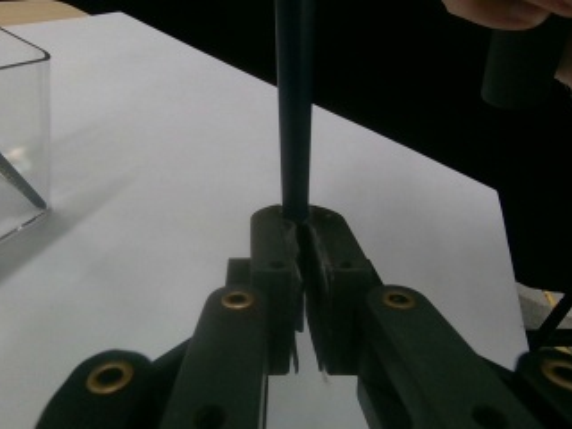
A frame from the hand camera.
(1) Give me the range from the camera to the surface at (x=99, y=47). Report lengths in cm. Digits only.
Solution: 37
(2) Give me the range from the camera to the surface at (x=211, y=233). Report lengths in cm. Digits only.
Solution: 23
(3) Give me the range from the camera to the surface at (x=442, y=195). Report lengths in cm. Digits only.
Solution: 39
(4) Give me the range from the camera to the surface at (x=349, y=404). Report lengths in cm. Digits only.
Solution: 18
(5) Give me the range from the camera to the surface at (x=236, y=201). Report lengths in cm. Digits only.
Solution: 27
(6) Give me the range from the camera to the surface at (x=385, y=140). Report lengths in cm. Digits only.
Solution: 44
